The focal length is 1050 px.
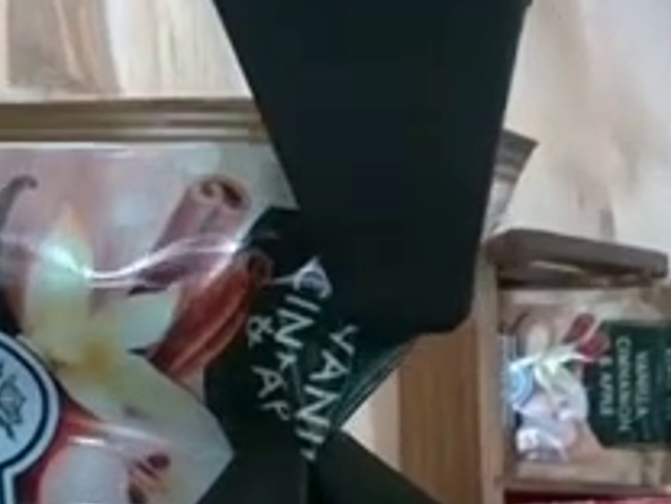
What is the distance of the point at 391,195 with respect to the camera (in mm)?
96

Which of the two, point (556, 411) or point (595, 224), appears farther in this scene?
point (595, 224)

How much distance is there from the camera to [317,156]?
9.5 centimetres

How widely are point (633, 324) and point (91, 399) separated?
0.912ft

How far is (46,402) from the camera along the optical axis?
0.115 metres

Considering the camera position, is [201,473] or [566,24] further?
[566,24]

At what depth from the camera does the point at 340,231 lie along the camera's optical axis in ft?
0.319

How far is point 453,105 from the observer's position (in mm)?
92

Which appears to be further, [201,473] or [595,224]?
[595,224]

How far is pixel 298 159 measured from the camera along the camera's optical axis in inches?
3.74

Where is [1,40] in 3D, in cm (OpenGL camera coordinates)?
(-11.3, 7.1, -34.6)

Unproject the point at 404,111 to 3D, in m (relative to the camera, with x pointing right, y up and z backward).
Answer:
(0.006, 0.012, -0.093)

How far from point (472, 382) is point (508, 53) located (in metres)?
0.276

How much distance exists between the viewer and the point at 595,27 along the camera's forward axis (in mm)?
496

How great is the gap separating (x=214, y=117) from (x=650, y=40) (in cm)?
44.1

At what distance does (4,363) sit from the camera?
0.114m

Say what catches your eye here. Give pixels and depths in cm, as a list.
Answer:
- golden tea sachet [40, 379]: 11.4 cm

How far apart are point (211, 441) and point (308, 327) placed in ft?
0.056
